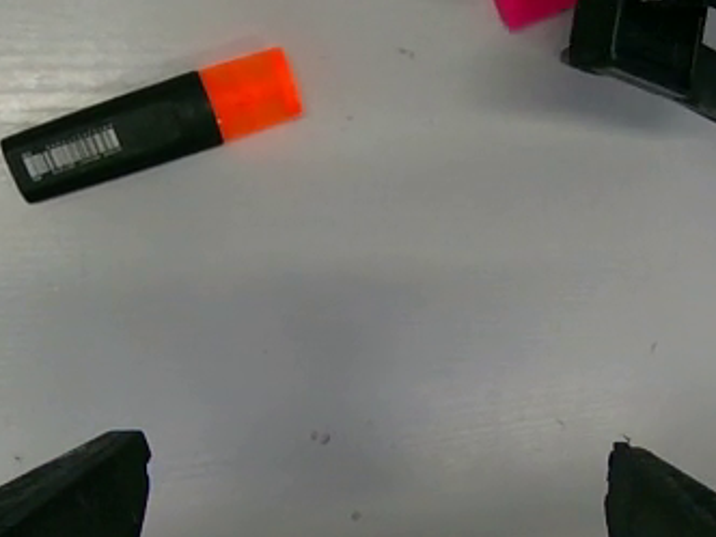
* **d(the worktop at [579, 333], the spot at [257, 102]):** 17.5 cm
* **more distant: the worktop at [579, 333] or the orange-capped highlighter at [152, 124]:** The worktop
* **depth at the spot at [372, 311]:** 35.5 cm
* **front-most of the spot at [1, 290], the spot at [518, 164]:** The spot at [1, 290]
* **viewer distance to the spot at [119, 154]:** 30.9 cm
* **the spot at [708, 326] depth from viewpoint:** 40.0 cm
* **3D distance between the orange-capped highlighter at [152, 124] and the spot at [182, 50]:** 3.3 cm
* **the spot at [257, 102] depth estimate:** 31.9 cm
